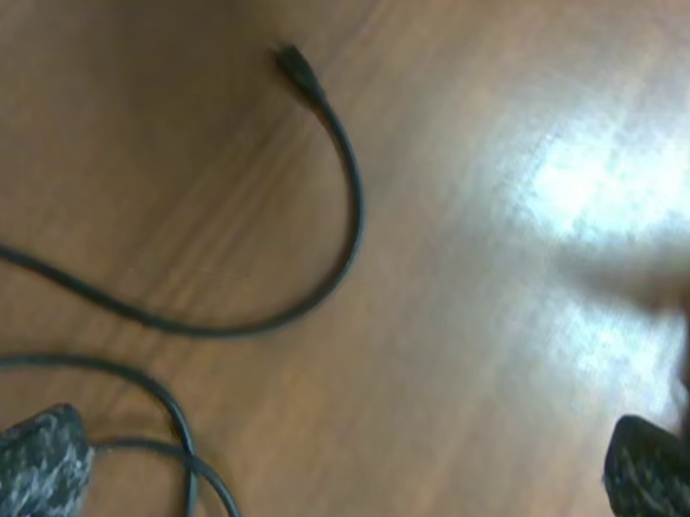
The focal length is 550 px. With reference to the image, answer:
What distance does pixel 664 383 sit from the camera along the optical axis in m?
0.362

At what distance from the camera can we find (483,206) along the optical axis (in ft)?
1.145

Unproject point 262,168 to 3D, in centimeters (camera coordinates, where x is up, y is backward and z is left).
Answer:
(5.3, -31.9, 4.8)

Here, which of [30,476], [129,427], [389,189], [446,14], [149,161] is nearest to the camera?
[30,476]

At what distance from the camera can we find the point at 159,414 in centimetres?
28.7

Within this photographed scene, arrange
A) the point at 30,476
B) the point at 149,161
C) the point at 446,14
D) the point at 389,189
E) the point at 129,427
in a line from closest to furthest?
the point at 30,476
the point at 129,427
the point at 149,161
the point at 389,189
the point at 446,14

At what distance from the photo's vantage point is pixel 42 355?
0.912ft

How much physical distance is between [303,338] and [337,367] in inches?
0.99

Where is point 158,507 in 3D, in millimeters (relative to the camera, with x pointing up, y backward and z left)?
(-127, -280, 95)

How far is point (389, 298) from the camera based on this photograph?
0.325 metres

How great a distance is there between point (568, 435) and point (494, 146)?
0.192 meters

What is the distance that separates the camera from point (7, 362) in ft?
0.898

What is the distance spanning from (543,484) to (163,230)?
0.890ft

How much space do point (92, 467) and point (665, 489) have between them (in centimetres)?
27.1

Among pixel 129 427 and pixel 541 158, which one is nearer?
pixel 129 427

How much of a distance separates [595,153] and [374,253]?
0.181 meters

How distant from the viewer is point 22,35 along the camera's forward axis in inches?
11.76

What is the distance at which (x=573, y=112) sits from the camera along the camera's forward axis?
37.7 cm

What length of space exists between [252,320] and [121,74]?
15.8cm

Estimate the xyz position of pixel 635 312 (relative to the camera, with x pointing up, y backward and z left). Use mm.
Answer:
(-36, -365, -198)

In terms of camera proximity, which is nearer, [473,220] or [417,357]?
[417,357]

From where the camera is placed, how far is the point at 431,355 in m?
0.326

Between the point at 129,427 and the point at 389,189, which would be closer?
the point at 129,427
